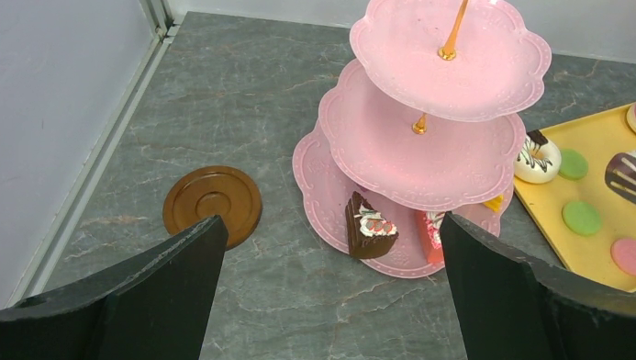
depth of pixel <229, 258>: 17.2in
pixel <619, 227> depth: 17.9in
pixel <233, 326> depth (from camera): 15.7in
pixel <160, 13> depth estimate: 26.1in
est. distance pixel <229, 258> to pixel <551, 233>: 14.6in
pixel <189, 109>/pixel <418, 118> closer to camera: pixel <418, 118>
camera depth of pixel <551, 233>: 17.7in
